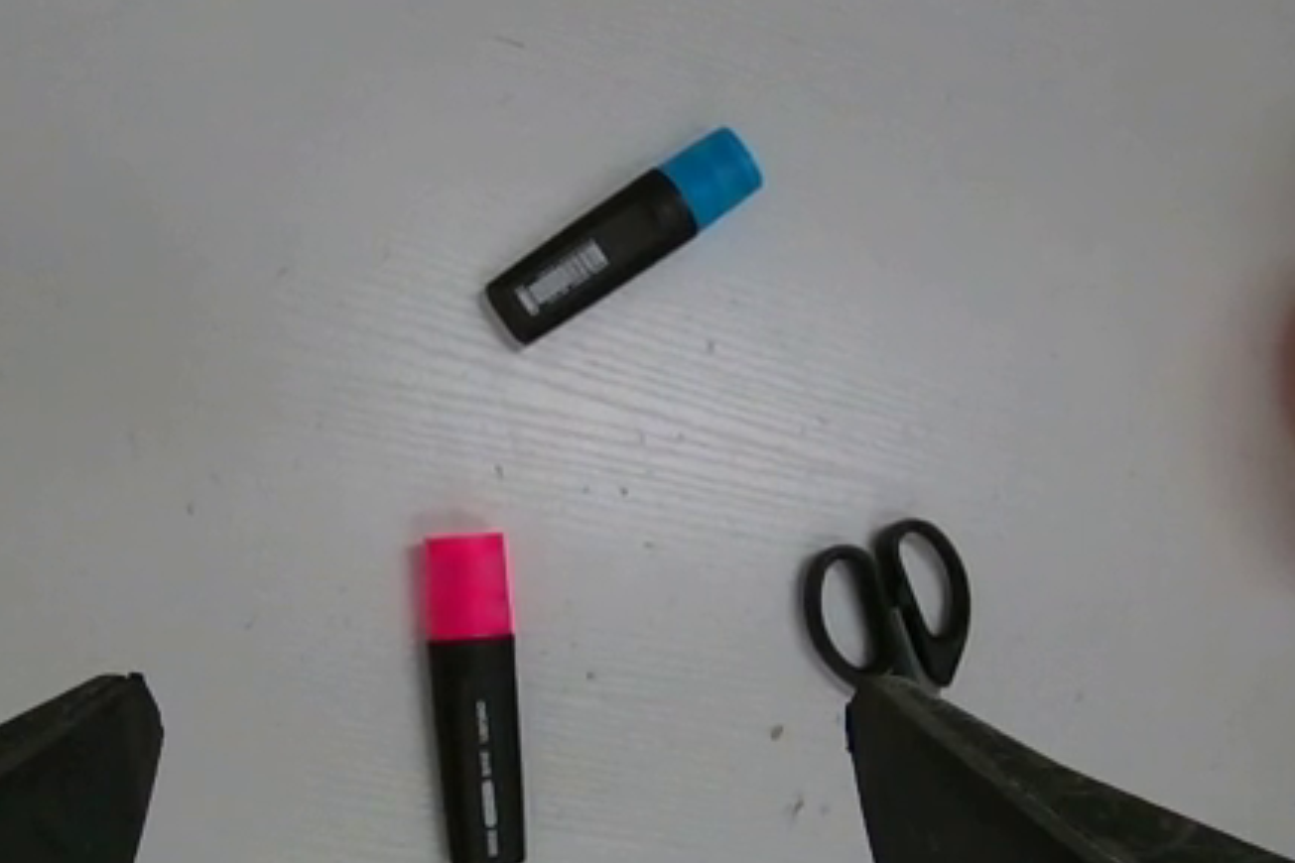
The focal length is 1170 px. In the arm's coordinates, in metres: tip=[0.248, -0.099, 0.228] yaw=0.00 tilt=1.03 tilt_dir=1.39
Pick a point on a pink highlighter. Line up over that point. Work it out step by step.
Pink highlighter: at (468, 587)
Spot straight below the gripper: (325, 707)
Error right in the picture ≈ 0.041 m
Error up in the picture ≈ 0.036 m
Picture right, in the arm's axes = (cos(yaw), sin(yaw)) = (cos(0.00), sin(0.00)) = (1.000, 0.000)
Picture up, in the arm's axes = (-sin(yaw), cos(yaw)) = (0.000, 1.000)
Move = error right × picture right + error up × picture up = 0.041 × (1.000, 0.000) + 0.036 × (0.000, 1.000) = (0.041, 0.036) m
Target = tip + move = (0.248, -0.099) + (0.041, 0.036) = (0.289, -0.063) m
Distance to move = √(0.041² + 0.036²) = 0.055 m
Lined up before the move (within 0.02 m)? 0.055 ≥ 0.02, so no
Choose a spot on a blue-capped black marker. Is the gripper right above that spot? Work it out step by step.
Blue-capped black marker: at (668, 206)
Spot straight below the gripper: (325, 707)
Error right in the picture ≈ 0.107 m
Error up in the picture ≈ 0.164 m
Picture right, in the arm's axes = (cos(yaw), sin(yaw)) = (cos(0.00), sin(0.00)) = (1.000, 0.000)
Picture up, in the arm's axes = (-sin(yaw), cos(yaw)) = (0.000, 1.000)
Move = error right × picture right + error up × picture up = 0.107 × (1.000, 0.000) + 0.164 × (0.000, 1.000) = (0.107, 0.164) m
Target = tip + move = (0.248, -0.099) + (0.107, 0.164) = (0.355, 0.065) m
Distance to move = √(0.107² + 0.164²) = 0.196 m
Lined up (within 0.02 m)? 0.196 ≥ 0.02, so no
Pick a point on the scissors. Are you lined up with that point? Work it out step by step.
Scissors: at (918, 653)
Spot straight below the gripper: (325, 707)
Error right in the picture ≈ 0.208 m
Error up in the picture ≈ 0.018 m
Picture right, in the arm's axes = (cos(yaw), sin(yaw)) = (cos(0.00), sin(0.00)) = (1.000, 0.000)
Picture up, in the arm's axes = (-sin(yaw), cos(yaw)) = (0.000, 1.000)
Move = error right × picture right + error up × picture up = 0.208 × (1.000, 0.000) + 0.018 × (0.000, 1.000) = (0.208, 0.018) m
Target = tip + move = (0.248, -0.099) + (0.208, 0.018) = (0.456, -0.081) m
Distance to move = √(0.208² + 0.018²) = 0.209 m
Lined up (within 0.02 m)? 0.209 ≥ 0.02, so no
